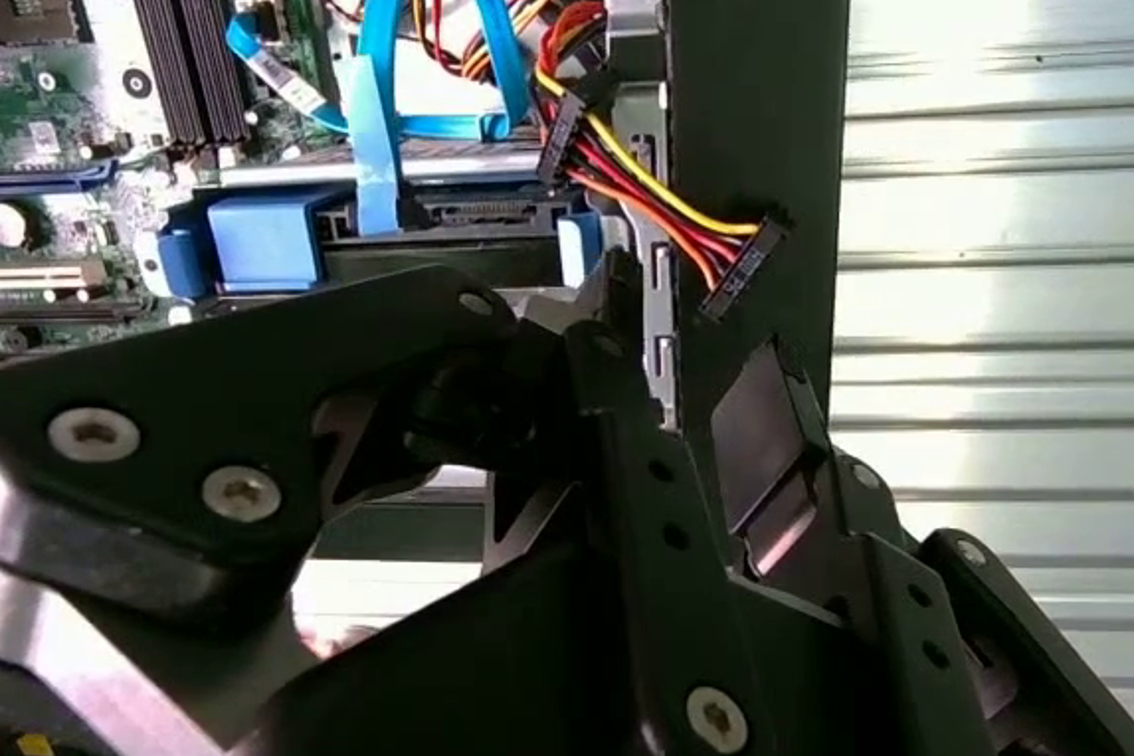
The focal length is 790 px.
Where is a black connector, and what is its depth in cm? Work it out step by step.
Location: (772, 232)
Edge pixels: (706, 317), (780, 221)
Size in the image = √((780 - 706)² + (317 - 221)²) = 121 px
Physical size ≈ 2.4 cm
Distance from the camera = focal length × physical size / size in the image = 790 × 2.4 / 121 = 15.7 cm
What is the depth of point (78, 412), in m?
0.07
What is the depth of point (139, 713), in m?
0.06
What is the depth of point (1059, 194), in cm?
32.3
